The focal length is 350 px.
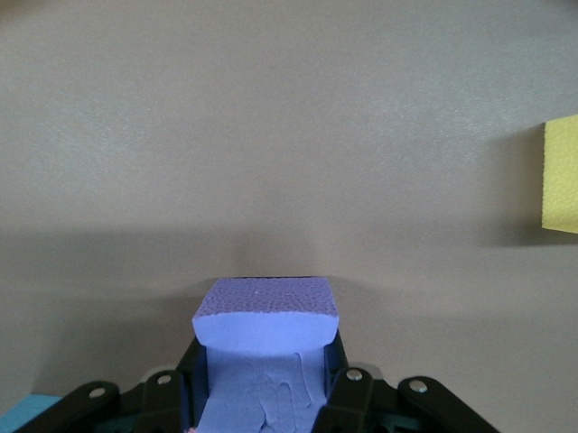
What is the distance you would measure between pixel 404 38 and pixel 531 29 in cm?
6.9

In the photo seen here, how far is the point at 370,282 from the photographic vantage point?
20.4 cm

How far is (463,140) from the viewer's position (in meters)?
0.195

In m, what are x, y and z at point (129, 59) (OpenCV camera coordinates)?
(-0.091, -0.089, 0.194)

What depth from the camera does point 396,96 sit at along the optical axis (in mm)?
193

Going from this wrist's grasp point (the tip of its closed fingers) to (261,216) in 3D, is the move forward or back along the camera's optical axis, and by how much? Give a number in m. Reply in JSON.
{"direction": "forward", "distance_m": 0.038}

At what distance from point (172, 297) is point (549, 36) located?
25.7 centimetres

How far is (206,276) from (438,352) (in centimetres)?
14.5

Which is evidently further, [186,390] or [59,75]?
[59,75]

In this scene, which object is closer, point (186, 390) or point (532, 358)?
point (186, 390)

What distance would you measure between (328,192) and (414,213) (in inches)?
1.99

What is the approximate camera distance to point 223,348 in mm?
135

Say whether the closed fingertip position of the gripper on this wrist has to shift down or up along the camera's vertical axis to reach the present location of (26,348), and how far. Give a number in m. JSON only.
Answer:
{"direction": "down", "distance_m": 0.021}

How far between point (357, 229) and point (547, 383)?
14.8 cm

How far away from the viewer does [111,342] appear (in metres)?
0.212

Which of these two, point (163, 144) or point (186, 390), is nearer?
point (186, 390)

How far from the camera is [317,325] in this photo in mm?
135

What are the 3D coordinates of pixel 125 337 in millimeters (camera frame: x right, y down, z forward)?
(-101, 73, 211)

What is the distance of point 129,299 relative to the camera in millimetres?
209

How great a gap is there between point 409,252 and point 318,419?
0.437 feet

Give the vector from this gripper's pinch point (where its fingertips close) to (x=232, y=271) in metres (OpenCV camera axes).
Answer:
(-0.024, -0.028, 0.042)

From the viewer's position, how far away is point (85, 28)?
0.194m

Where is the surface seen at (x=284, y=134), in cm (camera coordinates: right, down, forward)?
(-0.4, -4.7, 19.6)

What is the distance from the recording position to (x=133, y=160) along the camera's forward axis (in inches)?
7.86

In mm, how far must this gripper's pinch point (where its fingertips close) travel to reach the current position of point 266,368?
27
